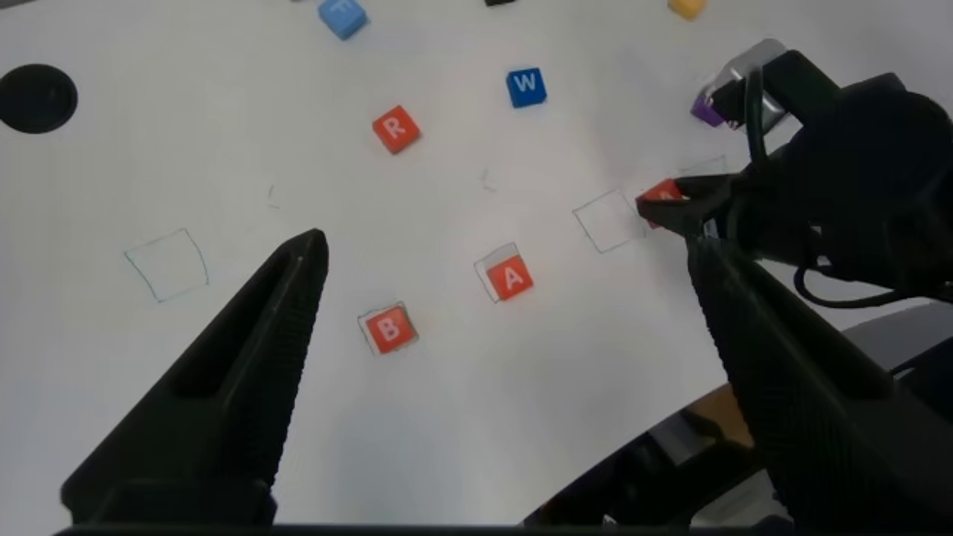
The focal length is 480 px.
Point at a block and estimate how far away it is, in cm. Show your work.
Position in the image: (524, 81)
Edge pixels: (522, 70), (531, 105)
Size in the image = sqrt((531 - 522)^2 + (105 - 70)^2) = 36 px
Actual size: about 3.2 cm
Distance from the camera = focal length * actual size / size in the image = 480 * 3.2 / 36 = 42.7 cm
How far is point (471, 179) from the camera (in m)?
0.435
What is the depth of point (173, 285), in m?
0.384
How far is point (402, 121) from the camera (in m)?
0.415
